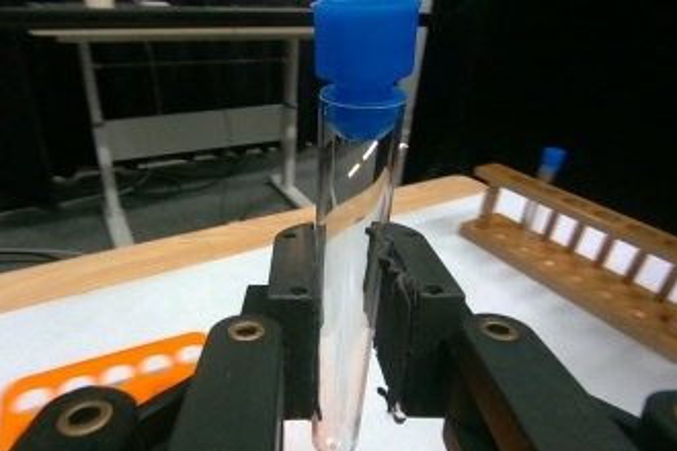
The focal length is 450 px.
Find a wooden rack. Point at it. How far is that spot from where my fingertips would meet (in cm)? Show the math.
Where the fingertips would meet: pixel (341, 276), depth ≈ 11.4 cm
Wooden rack: pixel (663, 322), depth ≈ 38.7 cm
Forward = object depth - fingertip depth = 38.7 - 11.4 = 27.3 cm
Right of the fingertips ≈ 30.5 cm
Down from the fingertips ≈ 5.9 cm
Total distance = √(forward² + right² + down²) = √(27.3² + 30.5² + 5.9²) = 41.4 cm
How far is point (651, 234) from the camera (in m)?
0.374
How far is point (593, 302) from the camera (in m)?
0.411
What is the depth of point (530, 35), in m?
1.114
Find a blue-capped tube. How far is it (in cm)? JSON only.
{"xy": [366, 29], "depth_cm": 5.8}
